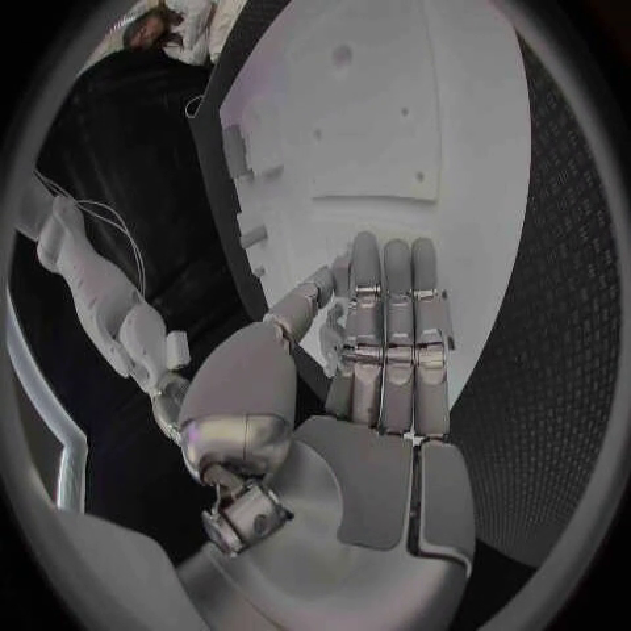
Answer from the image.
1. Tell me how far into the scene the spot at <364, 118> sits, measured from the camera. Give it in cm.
Looks like 8 cm.
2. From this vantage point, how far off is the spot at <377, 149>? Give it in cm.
9 cm, roughly.
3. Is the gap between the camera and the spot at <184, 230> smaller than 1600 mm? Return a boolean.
true
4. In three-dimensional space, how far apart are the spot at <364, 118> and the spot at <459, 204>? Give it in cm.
7 cm
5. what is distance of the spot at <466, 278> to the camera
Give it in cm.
I'd estimate 9 cm.
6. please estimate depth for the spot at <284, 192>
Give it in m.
Roughly 0.18 m.
